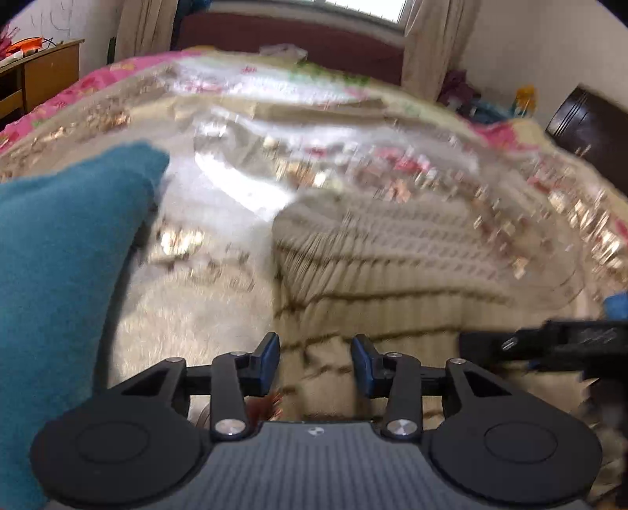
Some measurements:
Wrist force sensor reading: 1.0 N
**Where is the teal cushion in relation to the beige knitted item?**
The teal cushion is to the left of the beige knitted item.

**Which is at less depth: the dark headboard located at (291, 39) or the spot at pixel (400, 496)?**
The nearer one is the spot at pixel (400, 496).

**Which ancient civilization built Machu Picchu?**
Machu Picchu was built by the Inca civilization.

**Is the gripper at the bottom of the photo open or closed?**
Open

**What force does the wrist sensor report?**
1.0 N

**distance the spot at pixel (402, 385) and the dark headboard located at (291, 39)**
I'd say 2.138 metres.

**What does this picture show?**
A black gripper with blue-tipped fingers is in front of a beige ribbed knitted item in clear plastic, lying on a shiny plastic-covered surface beside a teal cushion.

